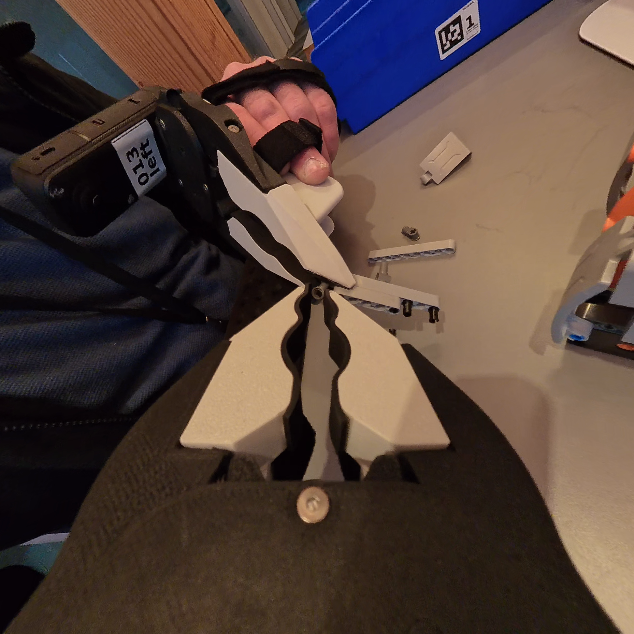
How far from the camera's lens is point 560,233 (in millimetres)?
172

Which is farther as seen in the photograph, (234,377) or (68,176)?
(68,176)

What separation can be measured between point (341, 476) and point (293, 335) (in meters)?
0.127

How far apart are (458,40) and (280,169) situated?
0.996 feet

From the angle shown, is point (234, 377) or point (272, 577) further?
point (234, 377)

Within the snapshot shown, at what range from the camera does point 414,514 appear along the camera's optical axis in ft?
0.160

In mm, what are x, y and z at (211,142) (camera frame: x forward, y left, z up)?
(146, 57, 93)

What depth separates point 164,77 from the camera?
0.548 m

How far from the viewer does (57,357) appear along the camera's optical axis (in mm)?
210

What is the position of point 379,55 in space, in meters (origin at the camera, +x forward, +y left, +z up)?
(0.295, -0.067, 0.282)

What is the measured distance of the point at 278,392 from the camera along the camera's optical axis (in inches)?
2.99

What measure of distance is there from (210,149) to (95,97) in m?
0.238

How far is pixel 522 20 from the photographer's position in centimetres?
28.3

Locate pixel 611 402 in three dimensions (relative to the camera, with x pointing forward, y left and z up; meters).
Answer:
(0.127, -0.135, -0.040)

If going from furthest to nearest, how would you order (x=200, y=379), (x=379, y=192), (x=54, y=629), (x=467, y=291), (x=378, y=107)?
1. (x=378, y=107)
2. (x=379, y=192)
3. (x=467, y=291)
4. (x=200, y=379)
5. (x=54, y=629)

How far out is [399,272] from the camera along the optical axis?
226 mm

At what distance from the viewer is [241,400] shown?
73 mm

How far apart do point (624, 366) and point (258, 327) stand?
0.170 meters

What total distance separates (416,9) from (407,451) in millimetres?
395

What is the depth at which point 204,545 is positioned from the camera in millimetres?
44

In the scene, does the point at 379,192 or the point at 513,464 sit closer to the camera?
the point at 513,464

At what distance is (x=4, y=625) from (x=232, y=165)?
11.88 inches

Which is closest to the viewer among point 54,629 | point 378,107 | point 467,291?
point 54,629
